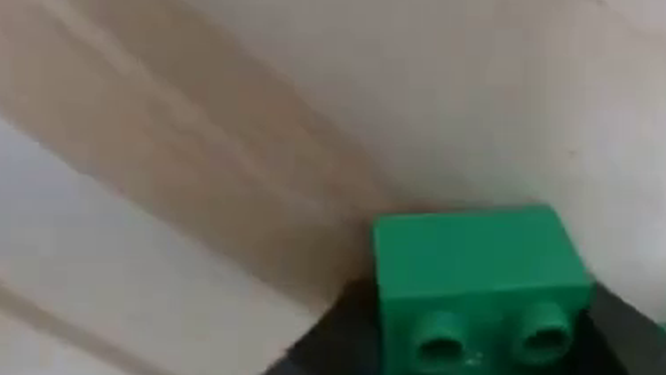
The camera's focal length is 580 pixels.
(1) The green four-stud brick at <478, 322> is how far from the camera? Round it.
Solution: 8 cm.
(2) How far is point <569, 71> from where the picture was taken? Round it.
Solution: 8 cm.
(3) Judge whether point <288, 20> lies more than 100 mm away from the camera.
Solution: No.
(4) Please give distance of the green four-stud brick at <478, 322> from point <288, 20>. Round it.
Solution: 5 cm.
